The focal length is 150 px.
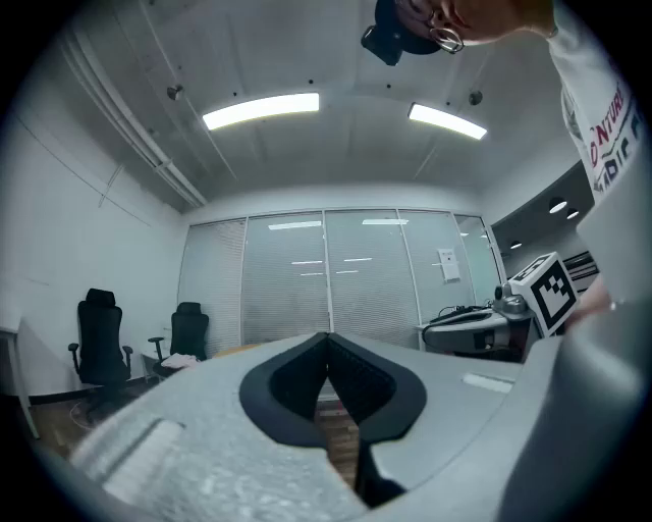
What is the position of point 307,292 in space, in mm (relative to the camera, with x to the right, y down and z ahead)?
(-228, 403, 1804)

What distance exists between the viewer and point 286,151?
2.40 metres

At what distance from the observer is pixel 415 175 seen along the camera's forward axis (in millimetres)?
2396

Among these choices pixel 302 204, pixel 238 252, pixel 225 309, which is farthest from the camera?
pixel 302 204

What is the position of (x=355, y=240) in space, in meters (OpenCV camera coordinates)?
(0.383, -0.245, 2.008)

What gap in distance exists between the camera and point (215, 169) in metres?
2.28

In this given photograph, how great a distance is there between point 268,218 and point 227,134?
168.9cm

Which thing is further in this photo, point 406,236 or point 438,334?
point 406,236

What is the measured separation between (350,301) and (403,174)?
2.40m

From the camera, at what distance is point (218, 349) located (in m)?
1.55

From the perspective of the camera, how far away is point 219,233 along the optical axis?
2.03 metres

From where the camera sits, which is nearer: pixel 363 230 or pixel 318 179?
pixel 363 230

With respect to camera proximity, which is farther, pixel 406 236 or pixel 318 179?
pixel 318 179

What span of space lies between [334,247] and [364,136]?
2.02 meters

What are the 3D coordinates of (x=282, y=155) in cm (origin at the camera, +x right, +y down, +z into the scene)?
(-80.1, -190.3, 246.9)

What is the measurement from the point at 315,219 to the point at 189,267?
2025mm

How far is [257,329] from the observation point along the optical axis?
1659 millimetres

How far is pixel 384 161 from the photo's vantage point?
2495mm

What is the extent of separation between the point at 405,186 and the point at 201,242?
3.47m

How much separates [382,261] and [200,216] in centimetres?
296.0

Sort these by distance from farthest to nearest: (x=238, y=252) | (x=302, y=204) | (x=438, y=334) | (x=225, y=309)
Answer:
(x=302, y=204), (x=238, y=252), (x=225, y=309), (x=438, y=334)

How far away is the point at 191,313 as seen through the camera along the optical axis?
153.7cm

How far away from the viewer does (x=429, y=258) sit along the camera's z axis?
1.94 m
